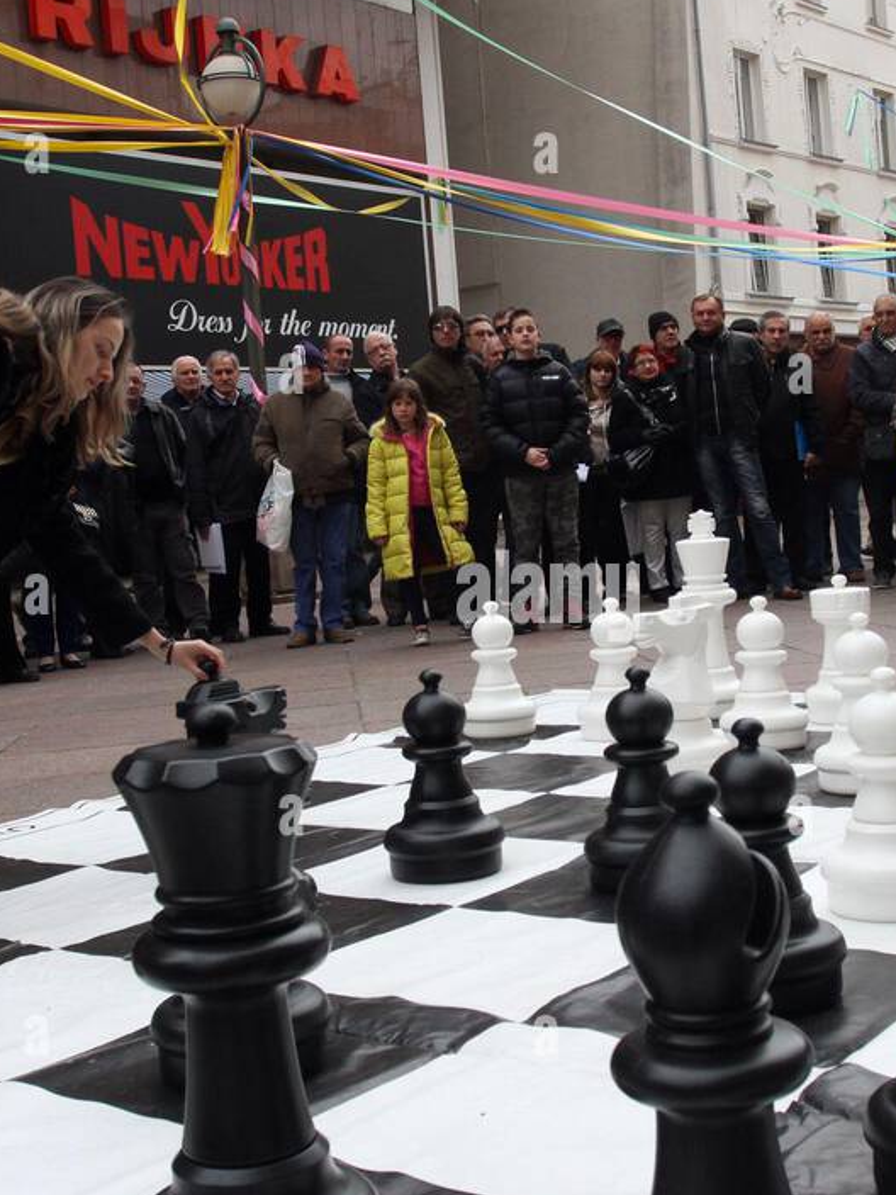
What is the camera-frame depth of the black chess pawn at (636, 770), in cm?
238.7
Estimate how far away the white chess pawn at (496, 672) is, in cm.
398.8
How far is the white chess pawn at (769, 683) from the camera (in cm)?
348.6
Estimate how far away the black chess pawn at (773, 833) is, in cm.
176.2
